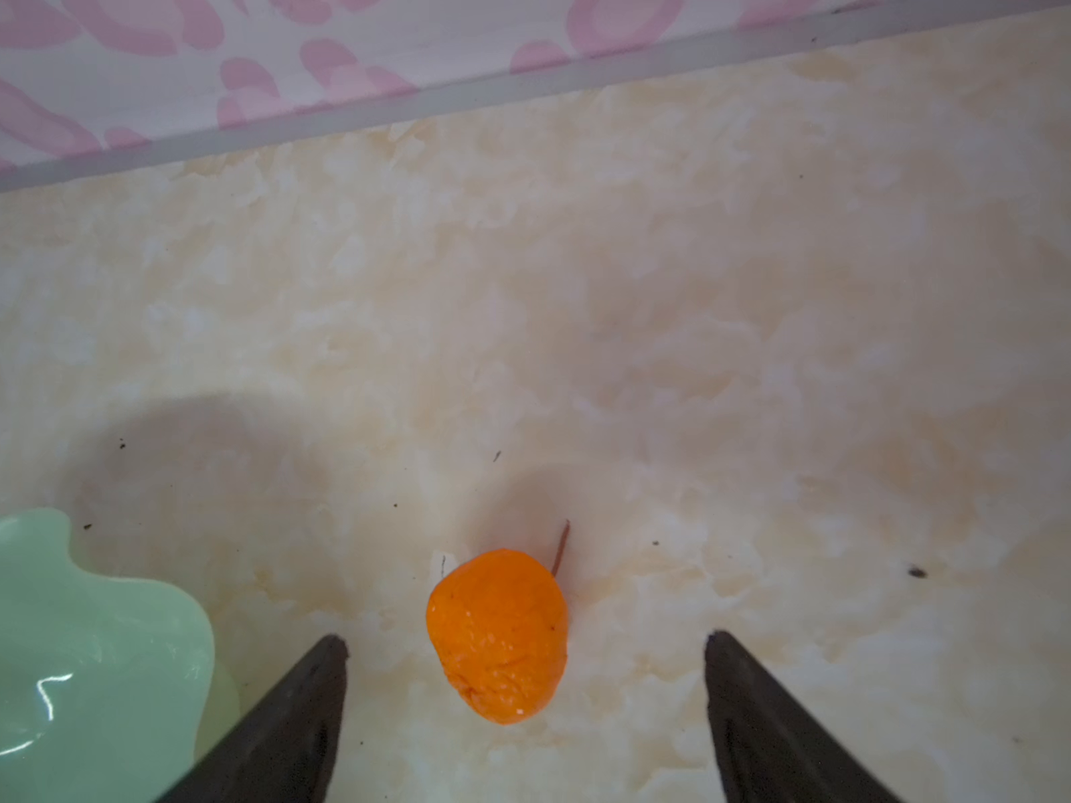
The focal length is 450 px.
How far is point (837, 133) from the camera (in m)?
0.193
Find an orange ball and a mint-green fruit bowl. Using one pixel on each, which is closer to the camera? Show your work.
Orange ball: at (496, 609), depth ≈ 14.3 cm
Mint-green fruit bowl: at (50, 667), depth ≈ 19.8 cm
Depths: 14.3 < 19.8
Closer to the camera: orange ball
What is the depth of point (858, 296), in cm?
17.7
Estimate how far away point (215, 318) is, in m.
0.241
